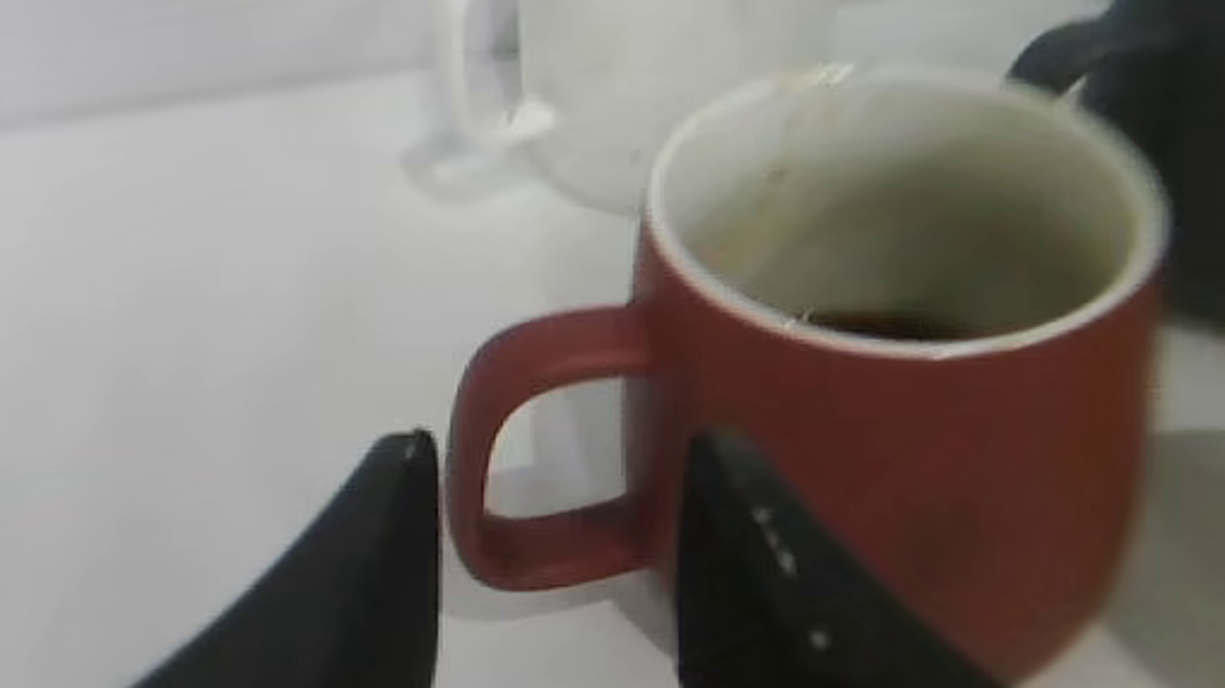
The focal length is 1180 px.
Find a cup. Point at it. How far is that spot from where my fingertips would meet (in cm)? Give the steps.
Where the fingertips would meet: pixel (556, 554), depth: about 12.0 cm
Cup: pixel (896, 268), depth: about 22.2 cm
Ahead = object depth - fingertip depth = 22.2 - 12.0 = 10.2 cm
Right of the fingertips: about 6.6 cm
Down from the fingertips: about -2.3 cm
Straight-line distance = sqrt(ahead^2 + right^2 + down^2) = sqrt(10.2^2 + 6.6^2 + (-2.3)^2) = 12.4 cm
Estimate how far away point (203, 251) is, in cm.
33.1
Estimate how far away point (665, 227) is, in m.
0.186
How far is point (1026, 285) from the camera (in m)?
0.201
